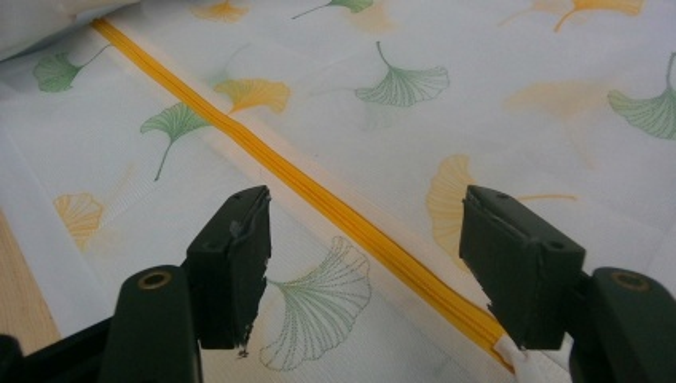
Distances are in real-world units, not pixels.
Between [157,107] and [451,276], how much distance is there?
0.195 m

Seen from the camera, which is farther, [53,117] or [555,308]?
[53,117]

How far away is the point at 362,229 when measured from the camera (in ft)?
0.482

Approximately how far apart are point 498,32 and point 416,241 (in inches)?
6.21

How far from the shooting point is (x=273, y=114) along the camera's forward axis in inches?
7.72

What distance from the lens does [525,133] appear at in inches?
6.54

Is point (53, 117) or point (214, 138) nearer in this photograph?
point (214, 138)

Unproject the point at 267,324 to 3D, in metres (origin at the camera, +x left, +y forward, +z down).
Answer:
(0.026, 0.130, 0.050)

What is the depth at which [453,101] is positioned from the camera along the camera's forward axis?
185 millimetres

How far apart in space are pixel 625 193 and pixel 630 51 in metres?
0.100

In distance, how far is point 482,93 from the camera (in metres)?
0.186

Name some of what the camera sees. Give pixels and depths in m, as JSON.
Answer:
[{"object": "flat cloth", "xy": [445, 102], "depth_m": 0.185}]

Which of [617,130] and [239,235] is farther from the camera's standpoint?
[617,130]

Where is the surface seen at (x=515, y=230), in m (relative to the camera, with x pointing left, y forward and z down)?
(-0.039, 0.075, 0.009)

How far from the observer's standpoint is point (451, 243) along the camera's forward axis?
13.8cm

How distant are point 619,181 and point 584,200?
19 mm

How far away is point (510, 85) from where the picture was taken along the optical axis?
187 mm

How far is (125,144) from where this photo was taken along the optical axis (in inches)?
7.78
